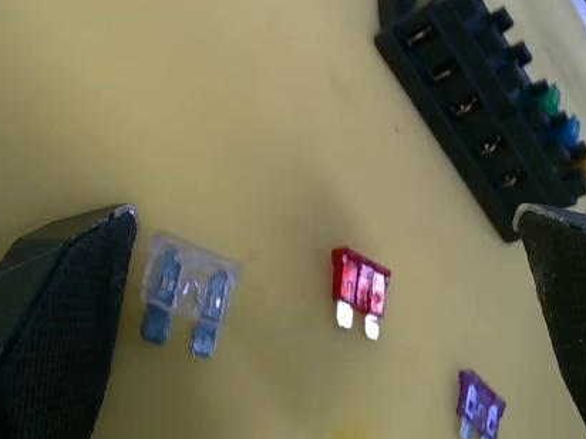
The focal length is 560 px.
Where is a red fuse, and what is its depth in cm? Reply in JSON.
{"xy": [361, 280], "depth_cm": 13.5}
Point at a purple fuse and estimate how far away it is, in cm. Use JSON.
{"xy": [481, 408], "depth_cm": 15.4}
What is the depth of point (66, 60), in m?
0.102
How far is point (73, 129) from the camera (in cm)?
9.8
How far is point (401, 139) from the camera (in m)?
0.188
